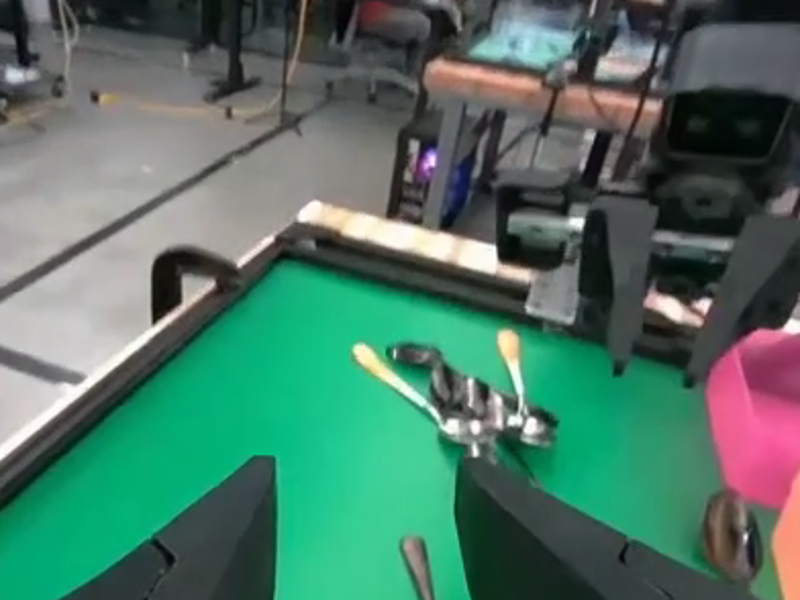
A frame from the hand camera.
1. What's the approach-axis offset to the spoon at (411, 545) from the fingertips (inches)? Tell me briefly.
10.6 in from the fingertips.
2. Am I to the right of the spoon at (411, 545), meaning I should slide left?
Nope
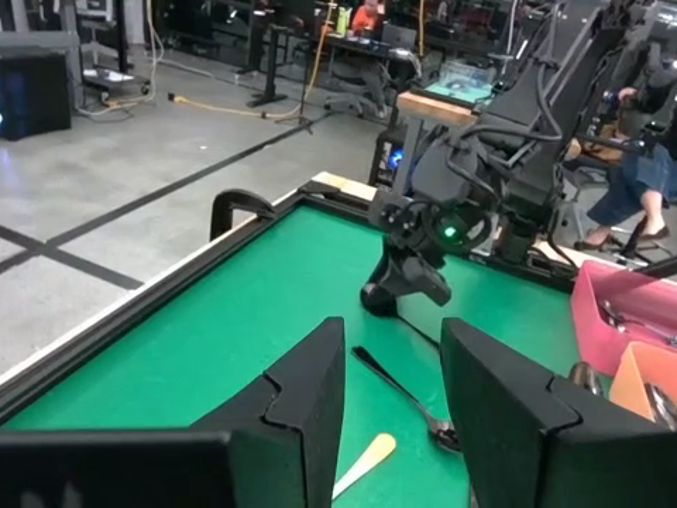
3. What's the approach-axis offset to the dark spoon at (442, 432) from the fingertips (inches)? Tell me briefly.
9.5 in from the fingertips.
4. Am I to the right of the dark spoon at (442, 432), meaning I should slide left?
Nope
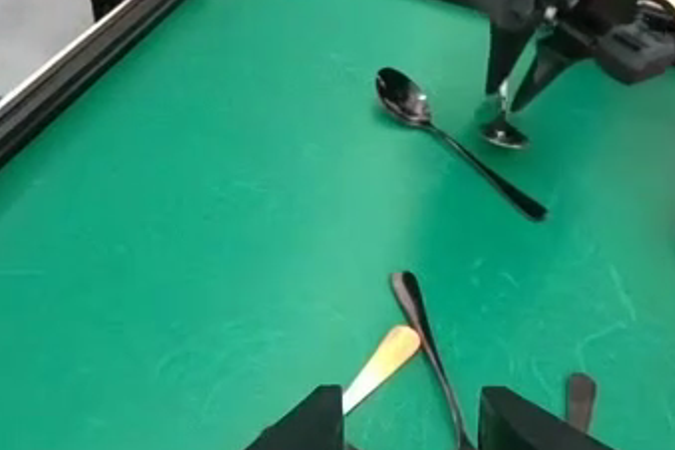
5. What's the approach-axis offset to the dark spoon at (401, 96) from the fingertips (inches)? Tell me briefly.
16.3 in from the fingertips.
